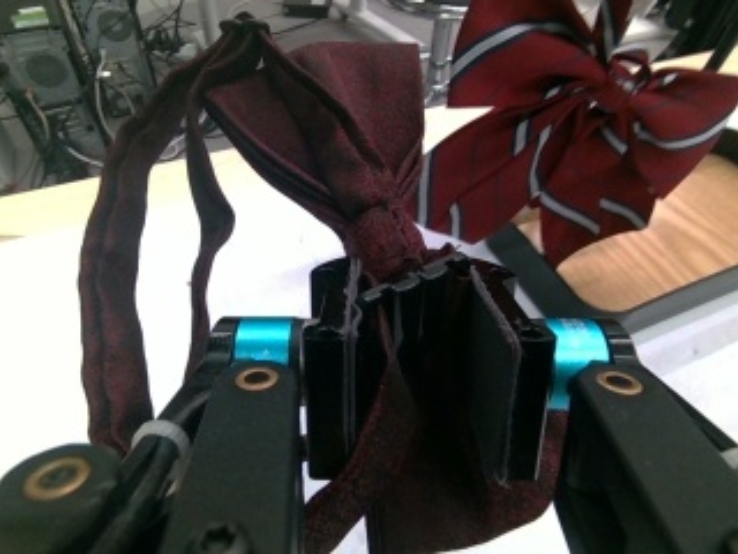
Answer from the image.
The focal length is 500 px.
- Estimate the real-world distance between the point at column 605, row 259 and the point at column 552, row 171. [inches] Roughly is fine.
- 3 inches
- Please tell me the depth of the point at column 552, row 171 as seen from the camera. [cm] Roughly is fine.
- 22 centimeters
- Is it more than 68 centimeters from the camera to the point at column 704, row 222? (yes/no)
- no
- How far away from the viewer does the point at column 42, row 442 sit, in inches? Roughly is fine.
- 8 inches
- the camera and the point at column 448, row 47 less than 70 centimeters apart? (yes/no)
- no
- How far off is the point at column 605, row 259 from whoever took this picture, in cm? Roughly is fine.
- 28 centimeters
